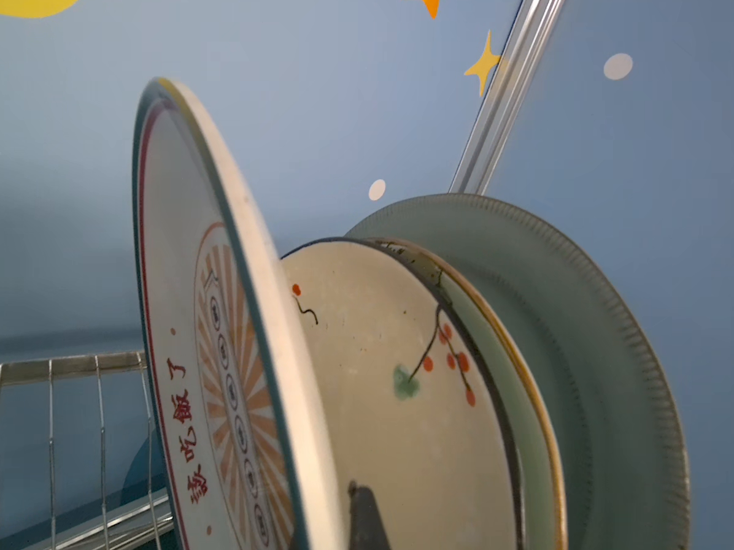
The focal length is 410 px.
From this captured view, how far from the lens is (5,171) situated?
0.750 feet

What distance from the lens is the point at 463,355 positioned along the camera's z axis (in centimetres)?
14.2

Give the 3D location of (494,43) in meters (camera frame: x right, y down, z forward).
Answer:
(0.142, -0.250, 0.498)

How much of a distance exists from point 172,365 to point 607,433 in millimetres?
183

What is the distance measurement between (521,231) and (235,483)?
155mm

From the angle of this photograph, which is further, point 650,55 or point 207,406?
point 650,55

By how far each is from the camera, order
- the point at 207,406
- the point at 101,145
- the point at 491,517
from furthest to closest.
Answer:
the point at 101,145
the point at 207,406
the point at 491,517

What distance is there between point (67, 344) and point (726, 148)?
0.611 meters

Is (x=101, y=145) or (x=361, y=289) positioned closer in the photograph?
(x=361, y=289)

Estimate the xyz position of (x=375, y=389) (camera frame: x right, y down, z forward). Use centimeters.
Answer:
(0.3, 4.6, 17.7)

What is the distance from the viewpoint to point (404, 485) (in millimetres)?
161

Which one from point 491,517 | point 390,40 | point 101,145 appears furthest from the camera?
point 390,40

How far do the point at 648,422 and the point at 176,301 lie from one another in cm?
18.3

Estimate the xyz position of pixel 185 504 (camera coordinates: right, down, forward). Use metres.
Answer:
(-0.092, 0.108, 0.197)

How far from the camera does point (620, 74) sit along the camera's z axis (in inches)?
18.81

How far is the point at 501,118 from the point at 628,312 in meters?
0.442

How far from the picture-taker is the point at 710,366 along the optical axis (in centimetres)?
45.4

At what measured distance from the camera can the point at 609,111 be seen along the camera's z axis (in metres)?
0.488

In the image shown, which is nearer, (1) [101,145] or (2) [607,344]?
(2) [607,344]

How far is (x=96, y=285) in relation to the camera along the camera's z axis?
0.983 ft

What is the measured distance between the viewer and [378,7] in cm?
36.0

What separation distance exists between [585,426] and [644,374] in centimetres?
2.6

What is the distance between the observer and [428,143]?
50.4 centimetres
